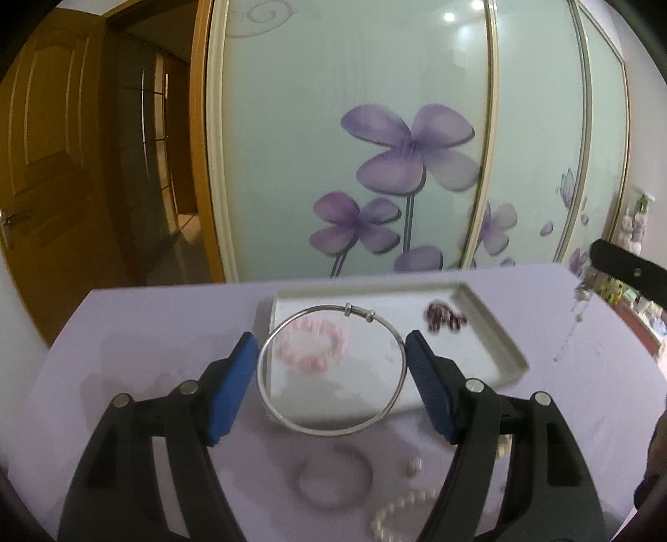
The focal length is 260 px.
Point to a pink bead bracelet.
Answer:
(311, 362)

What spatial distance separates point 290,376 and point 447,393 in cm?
21.6

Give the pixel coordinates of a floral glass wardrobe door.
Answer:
(375, 146)

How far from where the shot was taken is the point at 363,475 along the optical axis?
16.6 cm

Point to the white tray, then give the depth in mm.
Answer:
[495,334], 294 mm

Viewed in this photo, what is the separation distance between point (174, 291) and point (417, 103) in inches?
28.94

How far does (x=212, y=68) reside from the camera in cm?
43.0

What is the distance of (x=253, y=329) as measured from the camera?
31.7 cm

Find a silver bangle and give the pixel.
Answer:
(292,421)

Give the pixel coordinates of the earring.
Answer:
(581, 296)

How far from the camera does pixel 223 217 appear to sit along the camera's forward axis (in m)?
0.647

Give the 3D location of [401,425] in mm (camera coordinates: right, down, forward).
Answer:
(66, 147, 209)

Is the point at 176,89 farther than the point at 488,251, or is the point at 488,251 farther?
the point at 176,89

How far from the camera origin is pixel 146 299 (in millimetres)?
350

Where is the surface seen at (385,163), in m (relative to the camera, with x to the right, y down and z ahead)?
(0.147, -0.303, 0.657)

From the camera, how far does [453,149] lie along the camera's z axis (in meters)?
0.655

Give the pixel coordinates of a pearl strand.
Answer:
[400,513]

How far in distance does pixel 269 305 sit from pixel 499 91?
0.943 metres

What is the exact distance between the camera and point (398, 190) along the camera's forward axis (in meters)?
0.707

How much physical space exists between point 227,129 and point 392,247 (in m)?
0.600

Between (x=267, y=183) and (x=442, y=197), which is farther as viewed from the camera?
(x=442, y=197)

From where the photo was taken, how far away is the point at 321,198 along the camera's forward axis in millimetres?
687

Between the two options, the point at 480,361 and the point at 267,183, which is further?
the point at 267,183
